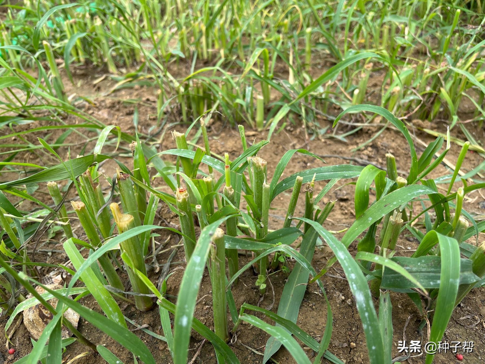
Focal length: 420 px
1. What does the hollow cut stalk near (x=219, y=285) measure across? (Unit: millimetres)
About 12 millimetres.
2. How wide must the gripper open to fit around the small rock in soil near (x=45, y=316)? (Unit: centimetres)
About 6.3 centimetres.
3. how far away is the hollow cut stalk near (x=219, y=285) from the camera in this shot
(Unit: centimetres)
About 41.3 centimetres.
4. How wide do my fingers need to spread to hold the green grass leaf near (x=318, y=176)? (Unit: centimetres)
About 1.5 centimetres.
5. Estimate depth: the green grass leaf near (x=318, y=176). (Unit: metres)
About 0.487 metres.
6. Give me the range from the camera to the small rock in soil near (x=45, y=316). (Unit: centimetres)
About 48.3 centimetres.
